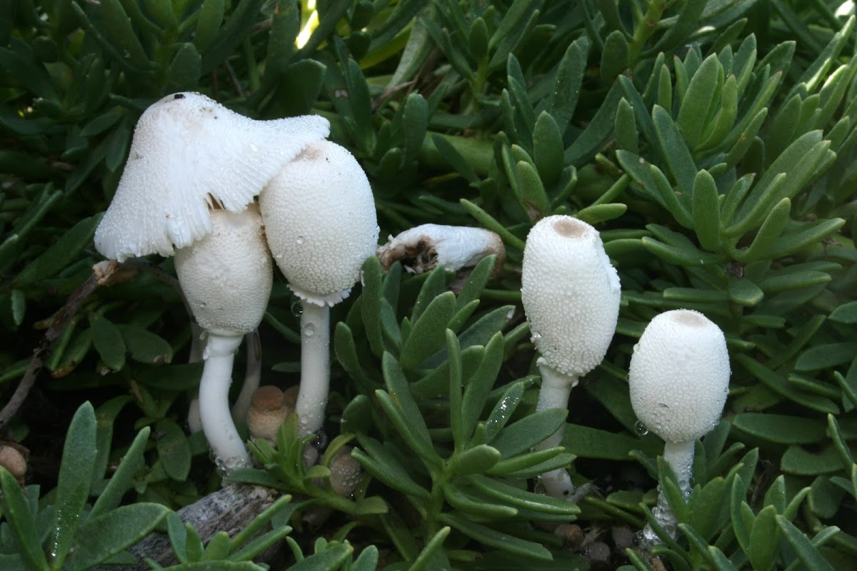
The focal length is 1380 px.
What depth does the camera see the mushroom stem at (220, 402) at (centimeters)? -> ~36.1 centimeters.
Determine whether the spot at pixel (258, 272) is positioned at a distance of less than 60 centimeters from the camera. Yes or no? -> Yes.
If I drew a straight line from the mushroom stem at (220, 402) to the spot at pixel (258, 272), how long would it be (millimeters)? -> ~40 millimeters.
